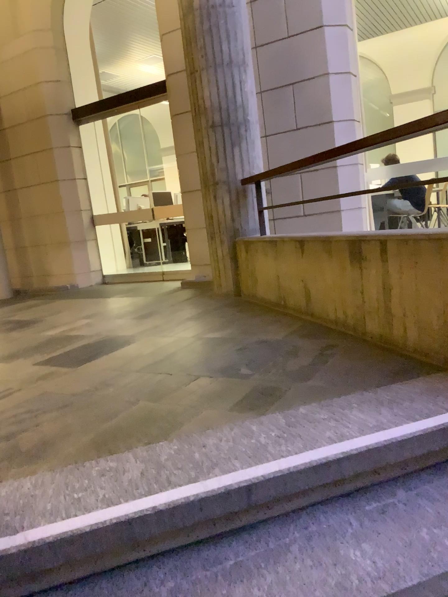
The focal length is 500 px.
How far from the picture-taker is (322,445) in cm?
140

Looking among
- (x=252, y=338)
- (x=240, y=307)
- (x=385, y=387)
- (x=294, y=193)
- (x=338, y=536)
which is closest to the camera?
(x=338, y=536)

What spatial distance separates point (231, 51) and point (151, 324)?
216 centimetres

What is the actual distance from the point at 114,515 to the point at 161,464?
24cm

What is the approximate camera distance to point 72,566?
1.20 metres

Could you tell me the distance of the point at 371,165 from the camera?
16.2ft

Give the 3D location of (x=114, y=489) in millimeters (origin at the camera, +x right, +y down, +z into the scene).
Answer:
(-284, 518, 1303)

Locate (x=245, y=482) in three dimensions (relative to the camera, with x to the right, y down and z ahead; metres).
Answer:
(0.06, 0.49, 1.29)

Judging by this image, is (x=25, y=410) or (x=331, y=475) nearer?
(x=331, y=475)

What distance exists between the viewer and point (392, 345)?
223 centimetres

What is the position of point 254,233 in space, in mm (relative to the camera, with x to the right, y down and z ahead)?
(249, -466, 3943)

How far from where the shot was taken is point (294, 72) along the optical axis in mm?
4410

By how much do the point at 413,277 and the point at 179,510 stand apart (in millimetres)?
1331

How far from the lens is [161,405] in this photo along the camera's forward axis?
6.11 ft

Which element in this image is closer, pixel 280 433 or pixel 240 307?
pixel 280 433

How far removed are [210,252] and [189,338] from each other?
1543mm

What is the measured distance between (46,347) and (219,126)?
2.12 m

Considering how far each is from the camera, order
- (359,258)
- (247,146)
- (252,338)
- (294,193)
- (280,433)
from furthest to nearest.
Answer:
(294,193), (247,146), (252,338), (359,258), (280,433)

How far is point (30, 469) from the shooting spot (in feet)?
4.86

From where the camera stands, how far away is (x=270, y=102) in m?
4.57

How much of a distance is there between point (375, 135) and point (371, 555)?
5.42ft

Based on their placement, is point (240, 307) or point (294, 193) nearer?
point (240, 307)

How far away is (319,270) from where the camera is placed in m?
2.79
